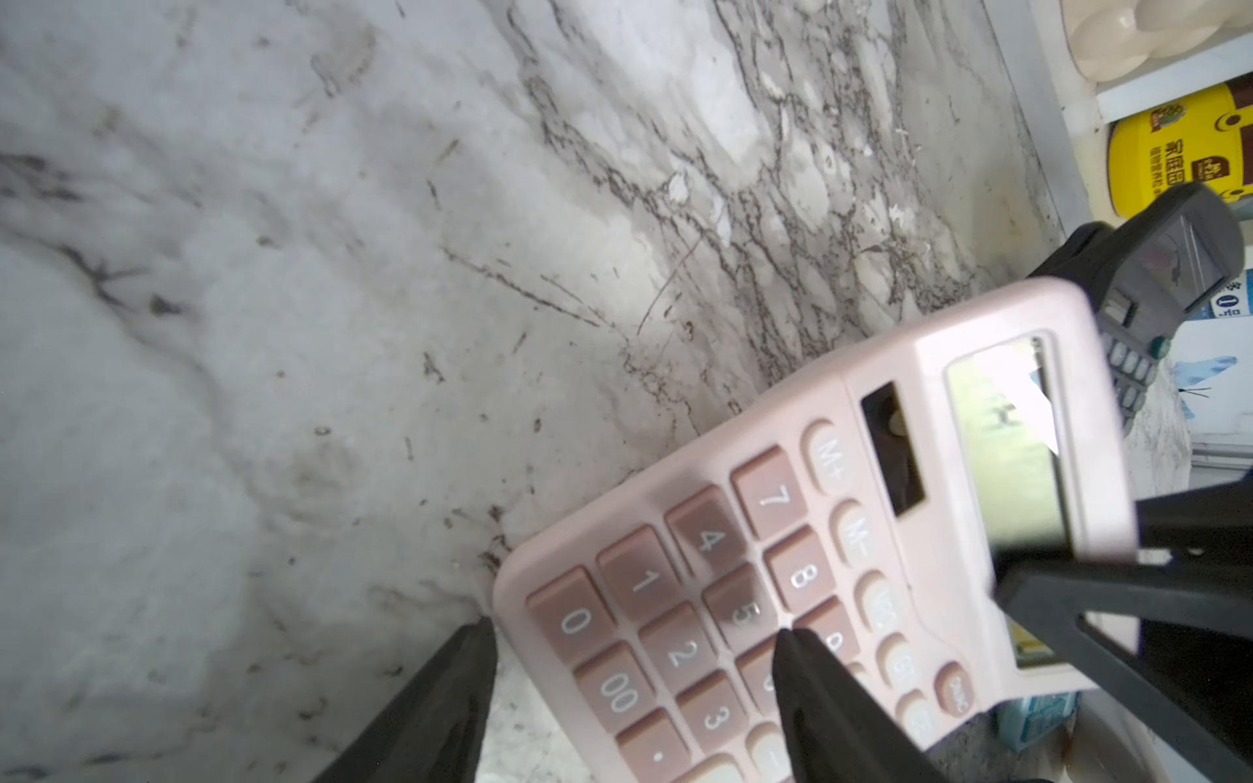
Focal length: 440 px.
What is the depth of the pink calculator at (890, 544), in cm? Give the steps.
Actual size ≈ 14.0 cm
Edge pixels: (532, 677), (1123, 459)
Size in the image = √((1123 − 532)² + (677 − 459)²) = 630 px
Distance = focal length × actual size / size in the image = 440 × 14.0 / 630 = 9.8 cm
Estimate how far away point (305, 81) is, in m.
0.082
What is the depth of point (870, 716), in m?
0.067
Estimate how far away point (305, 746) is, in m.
0.083
